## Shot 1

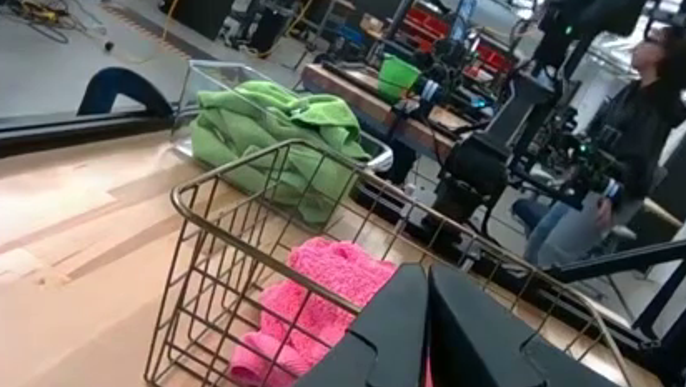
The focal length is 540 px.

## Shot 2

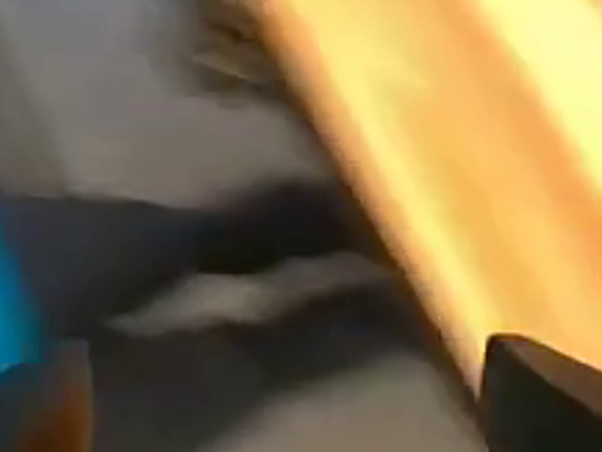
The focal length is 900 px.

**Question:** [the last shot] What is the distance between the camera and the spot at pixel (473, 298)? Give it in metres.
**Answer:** 0.43

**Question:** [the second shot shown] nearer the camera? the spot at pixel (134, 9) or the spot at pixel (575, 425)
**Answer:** spot at pixel (575, 425)

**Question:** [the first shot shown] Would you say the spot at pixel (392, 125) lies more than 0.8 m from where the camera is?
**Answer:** Yes

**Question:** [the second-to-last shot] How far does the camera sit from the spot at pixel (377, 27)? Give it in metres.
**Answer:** 5.18

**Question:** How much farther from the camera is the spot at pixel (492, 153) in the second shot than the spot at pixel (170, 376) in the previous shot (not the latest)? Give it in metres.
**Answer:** 0.08

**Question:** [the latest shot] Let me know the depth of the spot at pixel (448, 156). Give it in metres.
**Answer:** 0.43

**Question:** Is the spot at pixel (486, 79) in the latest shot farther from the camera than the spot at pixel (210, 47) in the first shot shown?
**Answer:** No

